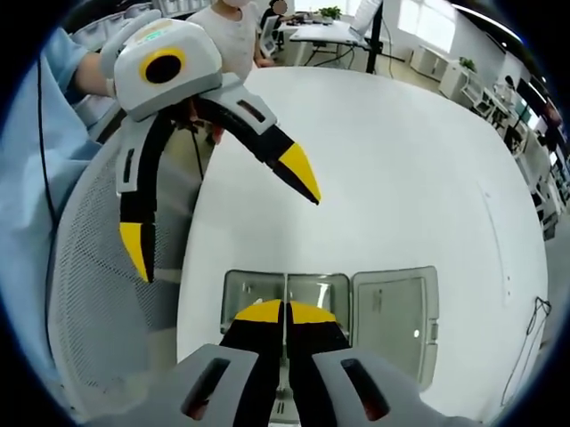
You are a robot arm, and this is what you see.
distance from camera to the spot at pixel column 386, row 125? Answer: Its depth is about 32.2 cm.
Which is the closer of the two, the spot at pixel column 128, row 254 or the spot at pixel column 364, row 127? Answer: The spot at pixel column 128, row 254 is the nearer one.
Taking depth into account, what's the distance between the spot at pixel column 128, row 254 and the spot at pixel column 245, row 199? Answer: Estimated: 18.0 cm.
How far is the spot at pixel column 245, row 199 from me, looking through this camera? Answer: I'd estimate 25.7 cm.
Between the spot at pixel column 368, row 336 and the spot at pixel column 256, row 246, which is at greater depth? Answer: That would be the spot at pixel column 256, row 246.
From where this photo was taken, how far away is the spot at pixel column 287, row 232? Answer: Maybe 23.3 cm.
